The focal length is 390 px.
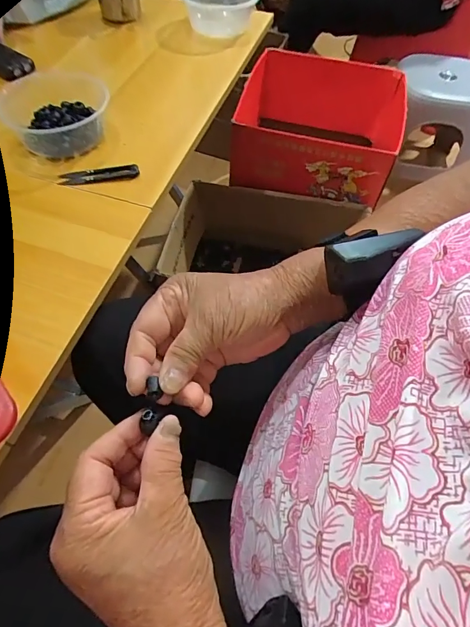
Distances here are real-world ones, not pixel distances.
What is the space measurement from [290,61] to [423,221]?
2.937 ft

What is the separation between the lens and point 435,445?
0.527 feet

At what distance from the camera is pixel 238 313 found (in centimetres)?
25.5

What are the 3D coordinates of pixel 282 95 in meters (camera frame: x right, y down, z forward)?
(0.125, -0.578, 1.031)

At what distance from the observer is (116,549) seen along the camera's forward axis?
20.0 cm

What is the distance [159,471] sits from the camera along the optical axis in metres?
0.23

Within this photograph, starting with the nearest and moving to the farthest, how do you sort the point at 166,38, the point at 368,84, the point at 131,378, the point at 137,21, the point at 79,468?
the point at 79,468
the point at 131,378
the point at 166,38
the point at 137,21
the point at 368,84

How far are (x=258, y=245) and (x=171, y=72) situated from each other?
0.48m

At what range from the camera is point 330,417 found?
22.0 centimetres

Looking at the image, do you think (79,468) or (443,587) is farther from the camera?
(79,468)

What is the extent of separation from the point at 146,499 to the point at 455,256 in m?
0.20

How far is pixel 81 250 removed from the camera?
1.448 feet

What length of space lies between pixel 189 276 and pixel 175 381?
0.247ft

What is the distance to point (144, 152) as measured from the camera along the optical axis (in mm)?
981

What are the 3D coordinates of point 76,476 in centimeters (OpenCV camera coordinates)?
(-8.9, 9.1, 22.1)

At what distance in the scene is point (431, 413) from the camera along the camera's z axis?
0.17 metres

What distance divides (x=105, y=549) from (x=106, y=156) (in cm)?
49.7

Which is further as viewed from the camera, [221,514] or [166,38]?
[166,38]

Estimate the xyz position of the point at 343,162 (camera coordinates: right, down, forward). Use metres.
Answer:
(0.230, -0.321, 0.835)

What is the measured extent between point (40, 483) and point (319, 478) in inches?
30.67

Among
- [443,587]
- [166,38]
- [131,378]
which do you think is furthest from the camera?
[166,38]

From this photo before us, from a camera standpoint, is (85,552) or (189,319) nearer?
(85,552)

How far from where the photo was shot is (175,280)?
27.7 cm
